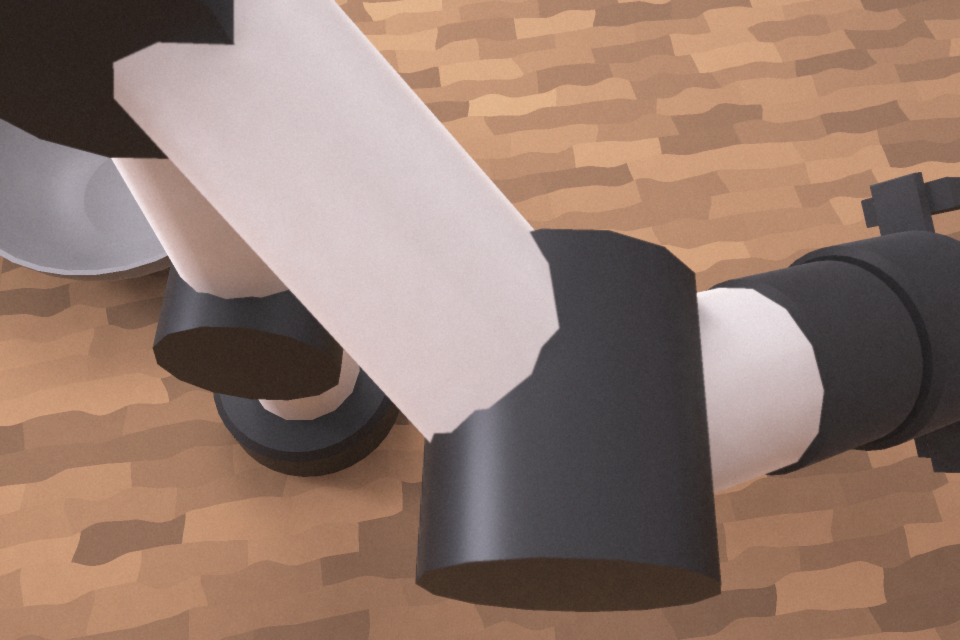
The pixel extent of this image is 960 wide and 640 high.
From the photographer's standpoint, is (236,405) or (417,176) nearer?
(417,176)

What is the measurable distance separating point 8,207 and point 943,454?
514mm

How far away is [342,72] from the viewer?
0.207m

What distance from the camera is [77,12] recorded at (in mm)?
192

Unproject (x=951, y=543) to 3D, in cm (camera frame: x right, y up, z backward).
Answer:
(25.0, -11.8, -46.5)

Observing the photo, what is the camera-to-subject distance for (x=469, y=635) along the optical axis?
44.5cm

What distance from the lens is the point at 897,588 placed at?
455 mm

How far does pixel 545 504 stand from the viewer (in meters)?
0.194

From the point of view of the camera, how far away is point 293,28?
20.3 centimetres

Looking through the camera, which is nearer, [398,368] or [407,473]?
[398,368]

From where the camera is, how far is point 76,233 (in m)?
0.546

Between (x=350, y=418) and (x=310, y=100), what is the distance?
27.9cm

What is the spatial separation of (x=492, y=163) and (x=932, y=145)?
0.292 m

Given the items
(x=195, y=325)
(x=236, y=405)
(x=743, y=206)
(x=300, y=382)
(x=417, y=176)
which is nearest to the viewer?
(x=417, y=176)

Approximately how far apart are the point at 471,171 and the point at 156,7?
80 millimetres

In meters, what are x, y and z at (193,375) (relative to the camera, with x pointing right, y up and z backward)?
(-0.123, -0.024, -0.377)

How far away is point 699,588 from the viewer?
215 millimetres

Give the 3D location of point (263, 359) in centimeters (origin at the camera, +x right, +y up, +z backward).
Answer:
(-8.8, -1.6, -35.9)

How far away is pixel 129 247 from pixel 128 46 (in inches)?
14.53

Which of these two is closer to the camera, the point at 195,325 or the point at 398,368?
the point at 398,368

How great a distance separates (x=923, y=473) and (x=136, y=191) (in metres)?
0.425

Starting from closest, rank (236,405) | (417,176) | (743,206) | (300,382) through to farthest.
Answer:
1. (417,176)
2. (300,382)
3. (236,405)
4. (743,206)

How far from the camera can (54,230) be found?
0.541 meters
